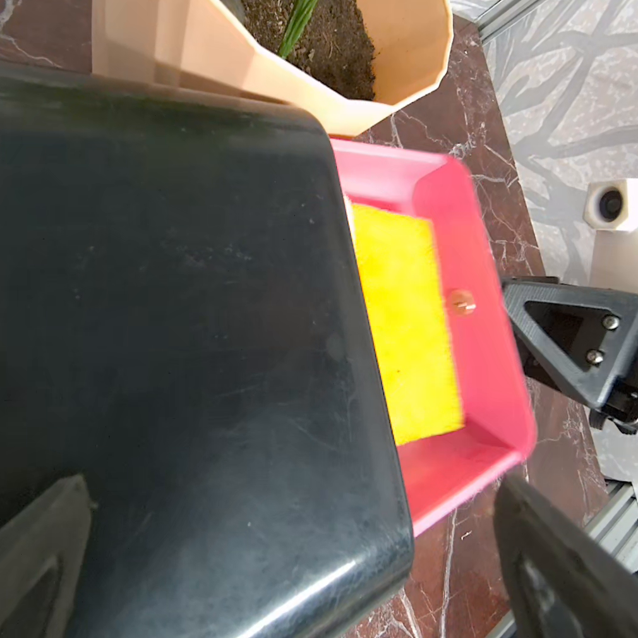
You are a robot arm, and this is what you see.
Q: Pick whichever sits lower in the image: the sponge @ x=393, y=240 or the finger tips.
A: The finger tips.
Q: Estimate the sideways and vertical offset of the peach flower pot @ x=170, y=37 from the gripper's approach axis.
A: Left 2.0 inches, up 3.3 inches.
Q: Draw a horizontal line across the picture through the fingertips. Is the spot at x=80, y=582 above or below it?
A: Below.
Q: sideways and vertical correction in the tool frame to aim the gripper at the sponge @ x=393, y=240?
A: Right 2.7 inches, down 1.0 inches.
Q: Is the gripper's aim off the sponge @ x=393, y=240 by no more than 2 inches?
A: No.
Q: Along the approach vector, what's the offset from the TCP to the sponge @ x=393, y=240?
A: 7.3 inches.
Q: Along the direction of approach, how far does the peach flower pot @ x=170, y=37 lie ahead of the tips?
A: 5.8 inches.
